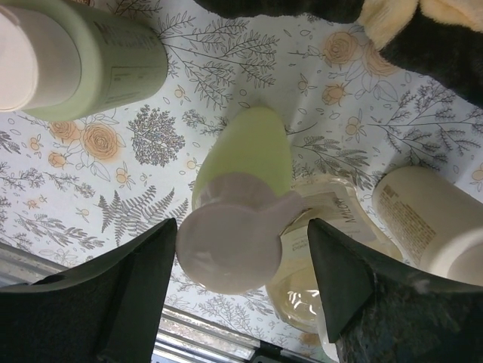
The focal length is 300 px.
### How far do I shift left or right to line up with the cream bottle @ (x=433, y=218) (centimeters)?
13.8 cm to the right.

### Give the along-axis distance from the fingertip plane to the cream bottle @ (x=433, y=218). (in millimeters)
36 mm.

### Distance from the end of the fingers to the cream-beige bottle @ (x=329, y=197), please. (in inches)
5.0 in.

